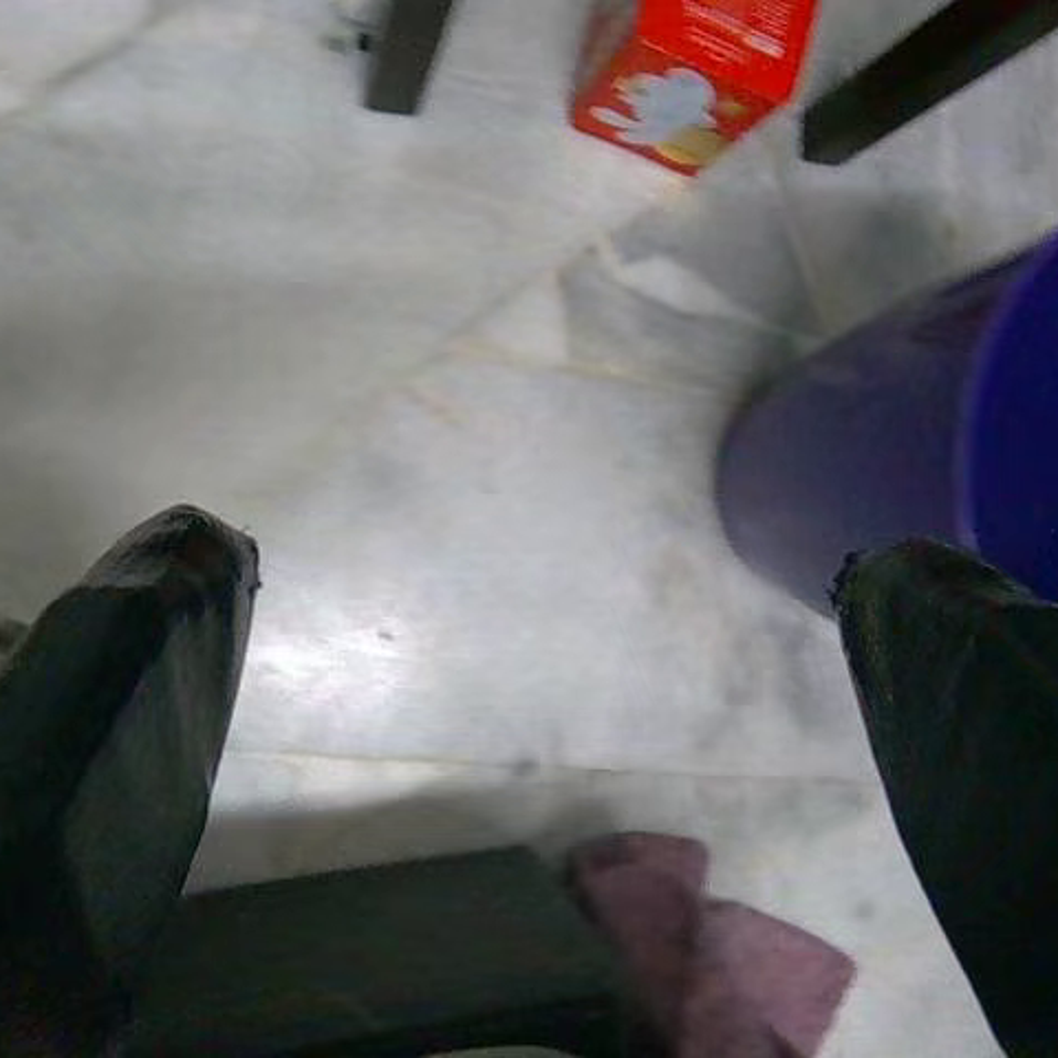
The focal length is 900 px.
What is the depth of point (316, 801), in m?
0.63
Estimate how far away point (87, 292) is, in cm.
58.4
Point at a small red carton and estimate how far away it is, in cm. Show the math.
Position in the image: (677, 76)
Opposite edges: (578, 87), (792, 87)
Size in pixels = 792 - 578 = 214 px
True size ≈ 14.1 cm
Depth = focal length · true size / size in pixels = 900 · 14.1 / 214 = 59.3 cm
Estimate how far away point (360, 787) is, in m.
0.64
